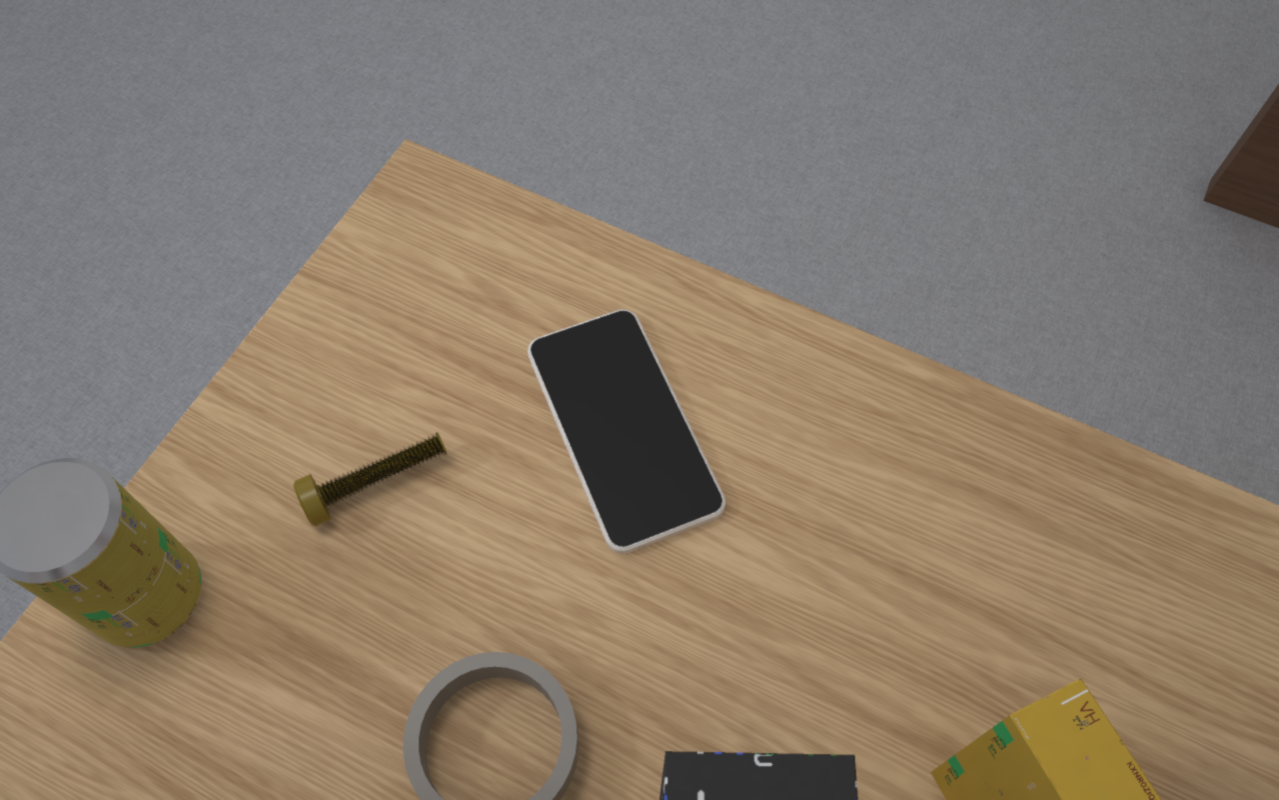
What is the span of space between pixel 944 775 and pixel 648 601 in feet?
0.61

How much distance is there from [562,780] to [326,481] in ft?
0.74

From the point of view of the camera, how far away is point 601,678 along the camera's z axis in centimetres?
61.6

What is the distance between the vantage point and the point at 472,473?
2.219 feet

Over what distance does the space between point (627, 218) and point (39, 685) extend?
1437 millimetres

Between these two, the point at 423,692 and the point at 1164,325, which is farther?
the point at 1164,325

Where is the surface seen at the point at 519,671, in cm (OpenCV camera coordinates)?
(-6.6, 14.9, 59.5)

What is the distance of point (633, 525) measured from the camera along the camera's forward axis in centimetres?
65.1

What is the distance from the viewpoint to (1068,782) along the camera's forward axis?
45.3 centimetres

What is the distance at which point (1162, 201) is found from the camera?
76.79 inches

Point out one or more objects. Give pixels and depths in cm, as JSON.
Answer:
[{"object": "bolt", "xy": [344, 486], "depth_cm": 64.8}]

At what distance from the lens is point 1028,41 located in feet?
7.01

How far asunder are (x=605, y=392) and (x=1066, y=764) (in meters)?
0.35

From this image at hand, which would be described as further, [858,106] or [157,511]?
[858,106]

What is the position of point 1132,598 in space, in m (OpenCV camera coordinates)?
(0.290, 0.117, 0.639)

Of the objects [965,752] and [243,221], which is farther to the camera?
[243,221]

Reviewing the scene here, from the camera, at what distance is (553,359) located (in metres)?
0.71

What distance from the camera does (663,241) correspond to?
190.6 cm
